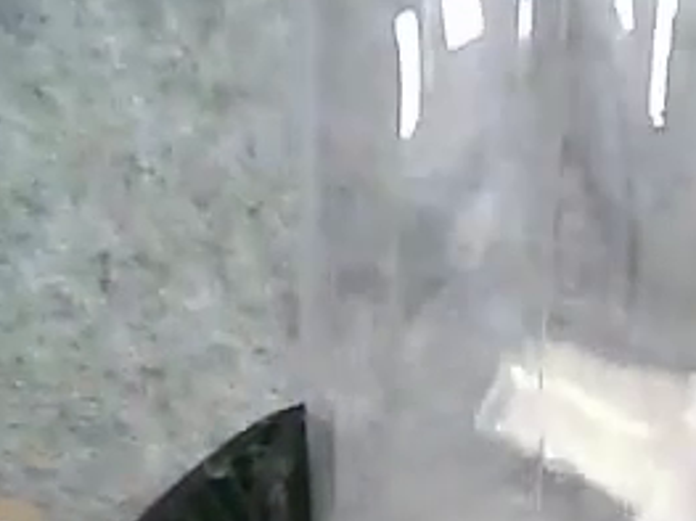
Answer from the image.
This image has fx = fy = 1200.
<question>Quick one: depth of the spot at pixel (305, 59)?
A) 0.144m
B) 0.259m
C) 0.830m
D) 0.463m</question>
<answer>A)</answer>
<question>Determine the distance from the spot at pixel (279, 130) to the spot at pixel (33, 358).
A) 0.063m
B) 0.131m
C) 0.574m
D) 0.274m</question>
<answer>A)</answer>
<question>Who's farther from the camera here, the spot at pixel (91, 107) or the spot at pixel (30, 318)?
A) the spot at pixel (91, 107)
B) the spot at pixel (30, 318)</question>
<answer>B)</answer>
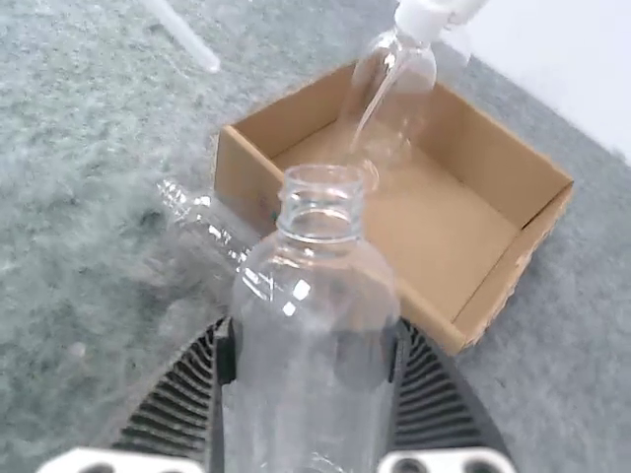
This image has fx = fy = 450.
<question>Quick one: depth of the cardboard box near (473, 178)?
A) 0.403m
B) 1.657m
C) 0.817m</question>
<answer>A)</answer>
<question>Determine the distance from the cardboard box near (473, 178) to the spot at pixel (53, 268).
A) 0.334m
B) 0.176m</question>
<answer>A)</answer>
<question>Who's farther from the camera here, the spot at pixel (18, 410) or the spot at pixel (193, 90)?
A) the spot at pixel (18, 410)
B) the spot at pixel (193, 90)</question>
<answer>B)</answer>
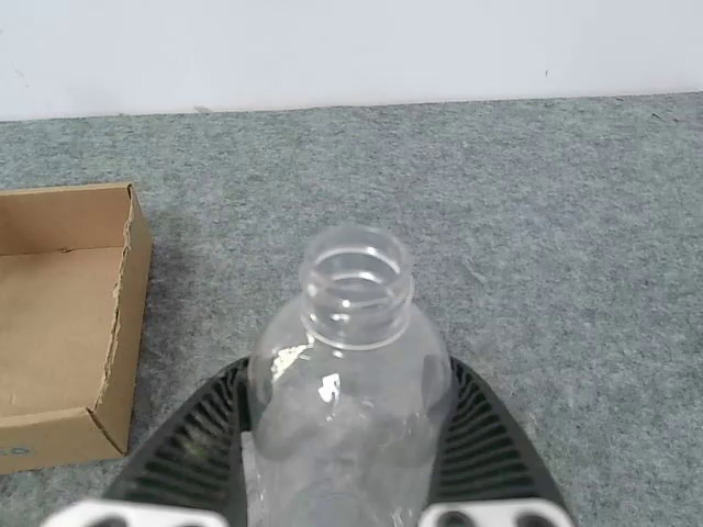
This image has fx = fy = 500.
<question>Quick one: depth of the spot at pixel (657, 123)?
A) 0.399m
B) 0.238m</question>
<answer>A)</answer>
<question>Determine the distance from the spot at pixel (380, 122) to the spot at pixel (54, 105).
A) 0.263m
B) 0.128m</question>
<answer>A)</answer>
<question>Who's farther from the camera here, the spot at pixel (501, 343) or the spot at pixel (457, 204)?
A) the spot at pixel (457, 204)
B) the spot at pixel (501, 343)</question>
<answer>A)</answer>
